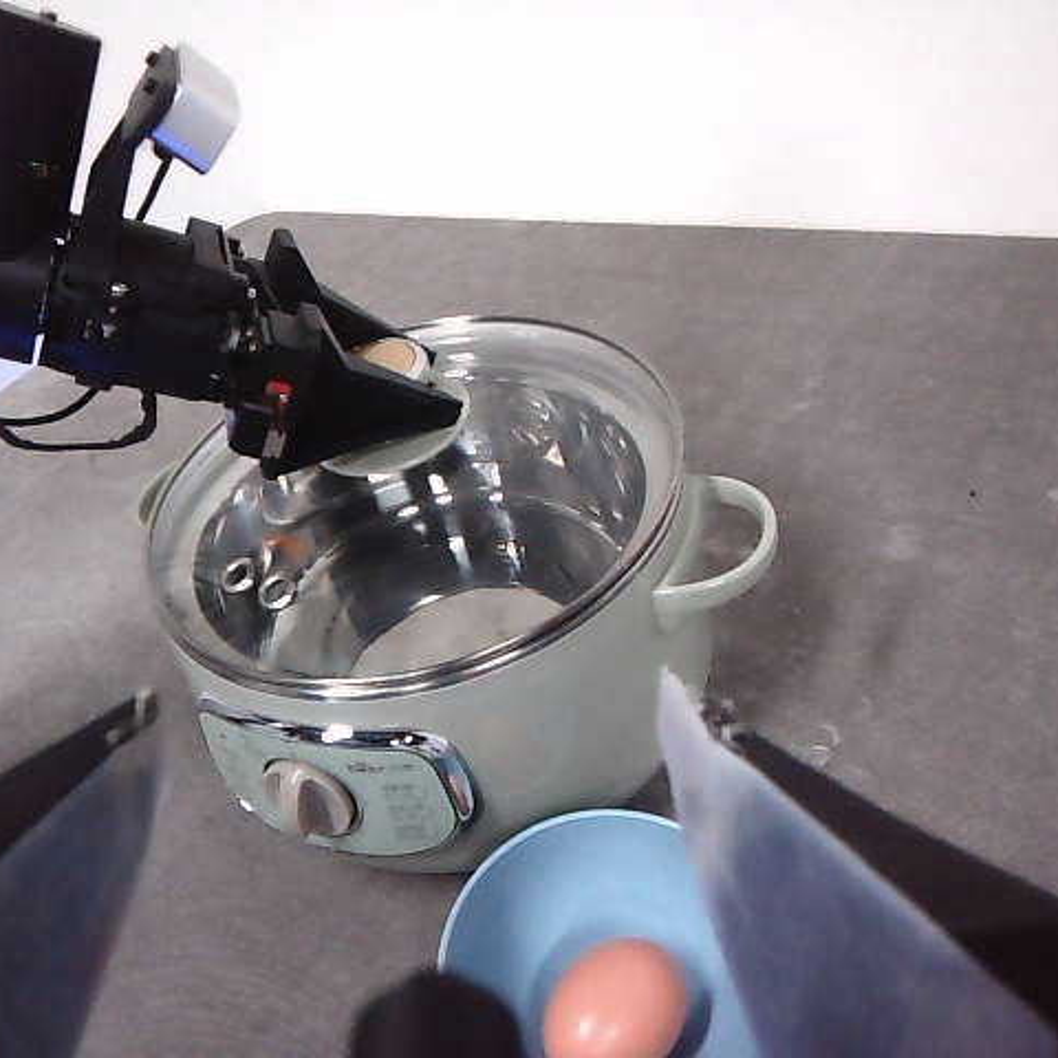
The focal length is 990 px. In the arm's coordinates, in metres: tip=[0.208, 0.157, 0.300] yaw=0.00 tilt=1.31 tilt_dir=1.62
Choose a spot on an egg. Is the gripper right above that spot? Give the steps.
Egg: at (616, 1003)
Where the gripper would land: below the image
Error right in the image: about 0.022 m
Error up in the image: about 0.088 m
Image right, in the arm's axes = (cos(yaw), sin(yaw)) = (cos(0.00), sin(0.00)) = (1.000, 0.000)
Image up, in the arm's axes = (-sin(yaw), cos(yaw)) = (0.000, 1.000)
Move = error right * image right + error up * image up = 0.022 * (1.000, 0.000) + 0.088 * (0.000, 1.000) = (0.022, 0.088) m
Target = tip + move = (0.208, 0.157) + (0.022, 0.088) = (0.230, 0.245) m
Length of the move = sqrt(0.022^2 + 0.088^2) = 0.091 m
Lined up (within 0.02 m)? 0.091 >= 0.02, so no
